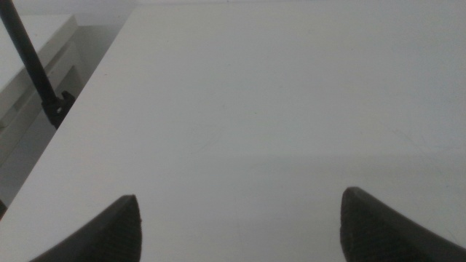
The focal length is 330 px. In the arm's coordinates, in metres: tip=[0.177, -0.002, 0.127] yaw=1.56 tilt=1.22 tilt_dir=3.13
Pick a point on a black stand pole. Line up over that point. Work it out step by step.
Black stand pole: pixel (33, 69)
Spot straight below the gripper: below the image
Error right in the image ≈ -0.245 m
Error up in the image ≈ 0.288 m
Image right, in the arm's axes = (cos(yaw), sin(yaw)) = (cos(1.56), sin(1.56)) = (0.011, 1.000)
Image up, in the arm's axes = (-sin(yaw), cos(yaw)) = (-1.000, 0.011)
Move = error right * image right + error up * image up = -0.245 * (0.011, 1.000) + 0.288 * (-1.000, 0.011) = (-0.291, -0.242) m
Goal = tip + move = (0.177, -0.002) + (-0.291, -0.242) = (-0.114, -0.244) m
Length of the move = sqrt((-0.291)^2 + (-0.242)^2) = 0.378 m
Lined up already (within 0.02 m)? 0.378 >= 0.02, so no
